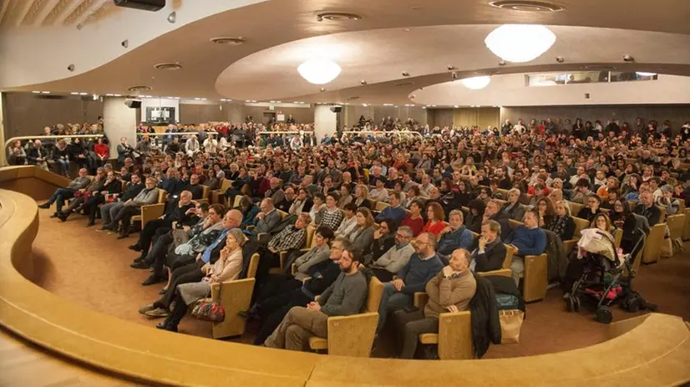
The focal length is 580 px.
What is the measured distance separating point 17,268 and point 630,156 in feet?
47.2

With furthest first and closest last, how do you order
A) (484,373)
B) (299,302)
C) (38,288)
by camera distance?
(299,302), (38,288), (484,373)

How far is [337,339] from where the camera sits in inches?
156

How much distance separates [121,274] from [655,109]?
74.4 feet

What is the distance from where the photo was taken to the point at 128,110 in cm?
1747

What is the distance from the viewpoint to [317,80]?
12945 mm

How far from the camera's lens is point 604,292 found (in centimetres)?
557

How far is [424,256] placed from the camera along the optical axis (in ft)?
15.8

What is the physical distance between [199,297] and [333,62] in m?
9.64

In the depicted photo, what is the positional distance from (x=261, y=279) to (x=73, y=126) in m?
15.8

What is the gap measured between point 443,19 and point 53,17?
7.55 metres

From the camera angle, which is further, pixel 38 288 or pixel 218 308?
pixel 218 308

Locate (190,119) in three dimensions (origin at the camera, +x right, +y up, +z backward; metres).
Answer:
(-7.56, 3.58, -28.11)

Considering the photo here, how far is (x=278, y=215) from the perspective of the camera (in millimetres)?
7152

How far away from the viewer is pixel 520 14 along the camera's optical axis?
6.58 m

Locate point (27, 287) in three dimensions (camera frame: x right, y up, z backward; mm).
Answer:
(-1418, -422, -2578)

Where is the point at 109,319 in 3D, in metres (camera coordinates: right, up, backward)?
(-0.92, -0.49, -2.24)

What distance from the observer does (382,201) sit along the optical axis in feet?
29.9

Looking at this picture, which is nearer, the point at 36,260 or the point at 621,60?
the point at 36,260

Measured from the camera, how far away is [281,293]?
5.16 m

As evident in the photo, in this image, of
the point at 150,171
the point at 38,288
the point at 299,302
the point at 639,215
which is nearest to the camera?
the point at 38,288

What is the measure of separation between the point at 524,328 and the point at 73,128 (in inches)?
676

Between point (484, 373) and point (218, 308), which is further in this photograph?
point (218, 308)
